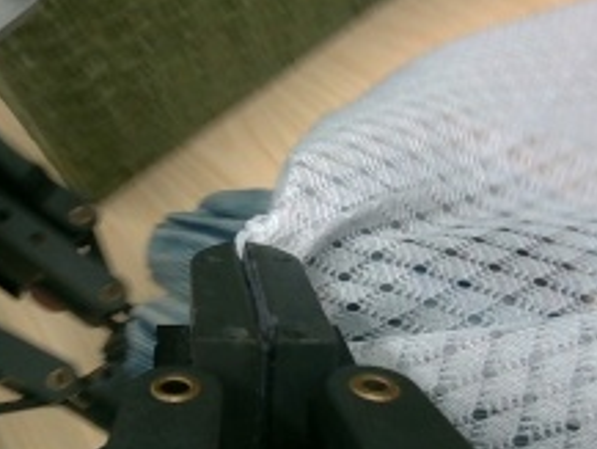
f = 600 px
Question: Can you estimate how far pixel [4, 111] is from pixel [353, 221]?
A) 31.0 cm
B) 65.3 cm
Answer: A

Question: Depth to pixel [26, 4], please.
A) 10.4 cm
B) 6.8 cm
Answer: A

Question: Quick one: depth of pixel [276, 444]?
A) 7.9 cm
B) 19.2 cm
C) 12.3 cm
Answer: A

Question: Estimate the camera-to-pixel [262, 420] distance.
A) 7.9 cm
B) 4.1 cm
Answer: A

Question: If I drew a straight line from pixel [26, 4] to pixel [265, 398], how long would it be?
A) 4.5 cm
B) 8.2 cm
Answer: B

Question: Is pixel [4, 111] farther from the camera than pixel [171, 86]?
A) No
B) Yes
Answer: B

